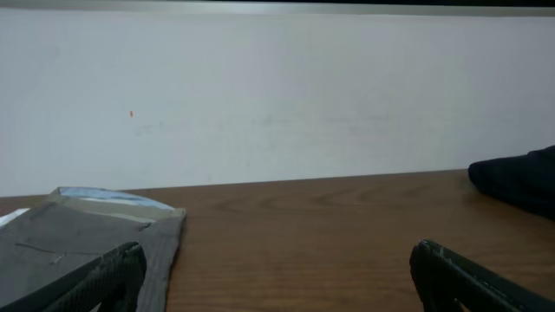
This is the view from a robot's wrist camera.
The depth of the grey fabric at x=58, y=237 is 0.36 meters.
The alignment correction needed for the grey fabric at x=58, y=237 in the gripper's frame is 0.28 meters left and 0.18 meters down.
